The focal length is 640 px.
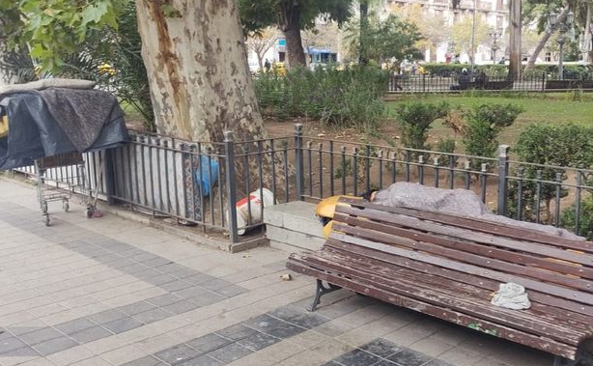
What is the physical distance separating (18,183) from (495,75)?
25020 millimetres

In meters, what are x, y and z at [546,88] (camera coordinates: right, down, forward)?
(9.89, -3.75, 25.50)

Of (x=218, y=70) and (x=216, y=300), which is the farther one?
(x=218, y=70)

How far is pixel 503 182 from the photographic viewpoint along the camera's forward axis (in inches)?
211

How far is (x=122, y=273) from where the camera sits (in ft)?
20.3

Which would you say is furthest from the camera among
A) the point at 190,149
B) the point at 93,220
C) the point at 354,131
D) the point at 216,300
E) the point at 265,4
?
the point at 265,4

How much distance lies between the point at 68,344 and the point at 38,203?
17.9 feet

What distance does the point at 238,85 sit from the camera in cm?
800

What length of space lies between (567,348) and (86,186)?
7210mm

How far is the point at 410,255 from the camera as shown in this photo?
4.74 metres

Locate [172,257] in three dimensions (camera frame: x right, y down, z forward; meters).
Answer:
(-1.29, 0.77, 6.65)

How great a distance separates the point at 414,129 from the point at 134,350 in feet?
16.9

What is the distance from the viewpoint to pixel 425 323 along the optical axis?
15.8 ft

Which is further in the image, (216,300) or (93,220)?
(93,220)

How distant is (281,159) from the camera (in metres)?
9.08

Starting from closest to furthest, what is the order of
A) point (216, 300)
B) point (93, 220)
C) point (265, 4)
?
point (216, 300), point (93, 220), point (265, 4)

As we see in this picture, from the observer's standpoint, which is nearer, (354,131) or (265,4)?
(354,131)

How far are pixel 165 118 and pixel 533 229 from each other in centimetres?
511

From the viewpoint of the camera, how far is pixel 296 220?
649 cm

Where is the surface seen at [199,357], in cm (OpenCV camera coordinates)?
(-66, 118, 431)

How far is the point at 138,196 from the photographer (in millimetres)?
8184

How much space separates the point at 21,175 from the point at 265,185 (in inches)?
219

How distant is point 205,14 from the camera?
7482mm
